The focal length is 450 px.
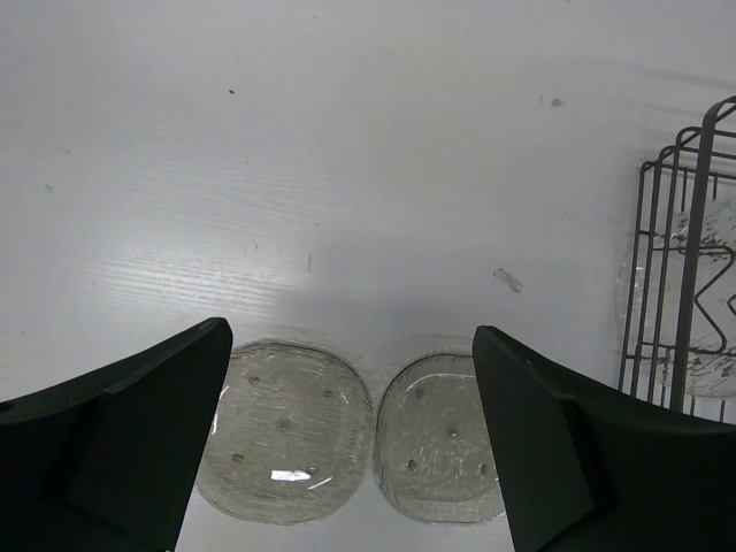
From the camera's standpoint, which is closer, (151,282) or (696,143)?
(151,282)

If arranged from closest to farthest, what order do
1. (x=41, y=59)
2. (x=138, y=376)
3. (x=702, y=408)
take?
(x=138, y=376)
(x=41, y=59)
(x=702, y=408)

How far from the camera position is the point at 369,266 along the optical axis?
384 millimetres

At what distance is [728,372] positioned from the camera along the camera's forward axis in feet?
1.360

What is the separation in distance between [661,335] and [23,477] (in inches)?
18.43

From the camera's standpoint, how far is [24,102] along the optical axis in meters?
0.354

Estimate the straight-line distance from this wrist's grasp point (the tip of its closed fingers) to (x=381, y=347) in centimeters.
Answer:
23.9

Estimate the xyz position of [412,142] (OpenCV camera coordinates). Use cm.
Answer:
(3.8, -11.9, 38.9)

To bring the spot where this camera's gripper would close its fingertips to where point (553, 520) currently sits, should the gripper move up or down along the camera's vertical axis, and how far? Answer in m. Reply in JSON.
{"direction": "down", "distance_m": 0.029}

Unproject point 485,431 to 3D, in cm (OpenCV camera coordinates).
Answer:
(10.3, 13.2, 39.3)

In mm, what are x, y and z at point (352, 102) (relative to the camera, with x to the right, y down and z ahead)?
(-13, -151, 383)

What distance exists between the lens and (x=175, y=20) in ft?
1.207

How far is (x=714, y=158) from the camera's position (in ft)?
1.370

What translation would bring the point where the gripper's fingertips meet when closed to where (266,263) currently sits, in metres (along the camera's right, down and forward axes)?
(-0.078, -0.030, 0.225)

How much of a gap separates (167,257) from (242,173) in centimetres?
9.2

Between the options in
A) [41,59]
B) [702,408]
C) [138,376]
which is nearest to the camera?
[138,376]

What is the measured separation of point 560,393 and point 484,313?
1.034ft

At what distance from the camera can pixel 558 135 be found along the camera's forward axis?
1.322ft

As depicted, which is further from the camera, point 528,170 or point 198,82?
point 528,170

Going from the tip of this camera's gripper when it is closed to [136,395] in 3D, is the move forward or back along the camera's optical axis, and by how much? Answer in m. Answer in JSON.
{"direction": "back", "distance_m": 0.058}

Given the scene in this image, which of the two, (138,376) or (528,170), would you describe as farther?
(528,170)

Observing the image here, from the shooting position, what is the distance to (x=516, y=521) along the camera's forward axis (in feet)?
0.353

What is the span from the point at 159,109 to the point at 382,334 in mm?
260

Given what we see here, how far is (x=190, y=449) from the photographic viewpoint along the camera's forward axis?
0.120 meters

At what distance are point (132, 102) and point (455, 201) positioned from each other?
0.280 m

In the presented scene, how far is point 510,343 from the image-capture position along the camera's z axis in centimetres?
11.9

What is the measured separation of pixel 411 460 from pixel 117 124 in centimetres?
36.9
